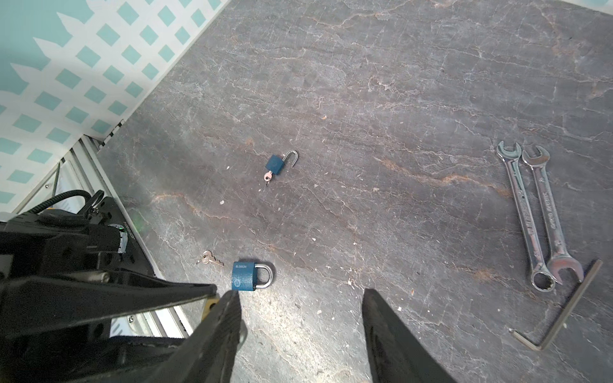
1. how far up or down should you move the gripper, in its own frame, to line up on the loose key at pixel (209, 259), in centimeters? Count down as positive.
17.2
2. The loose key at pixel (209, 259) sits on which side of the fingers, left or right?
left
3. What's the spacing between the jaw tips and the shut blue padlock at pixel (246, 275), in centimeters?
24.1
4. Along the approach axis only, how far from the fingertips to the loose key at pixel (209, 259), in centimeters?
20.0
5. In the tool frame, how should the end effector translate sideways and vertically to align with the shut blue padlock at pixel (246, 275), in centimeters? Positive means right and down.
[-7.6, 16.3]
